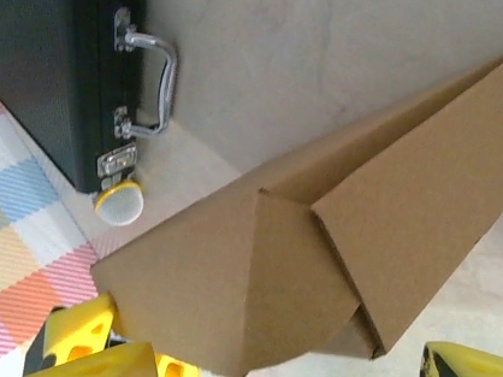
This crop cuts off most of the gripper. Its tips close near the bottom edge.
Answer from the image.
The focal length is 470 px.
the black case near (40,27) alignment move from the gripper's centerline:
left 17.5 centimetres, then up 2.8 centimetres
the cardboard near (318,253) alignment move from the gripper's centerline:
right 0.7 centimetres, then up 1.3 centimetres
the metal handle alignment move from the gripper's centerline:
left 10.9 centimetres, then up 2.0 centimetres
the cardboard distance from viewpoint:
10.5 centimetres
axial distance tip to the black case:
28.5 centimetres
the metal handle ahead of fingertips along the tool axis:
27.7 centimetres
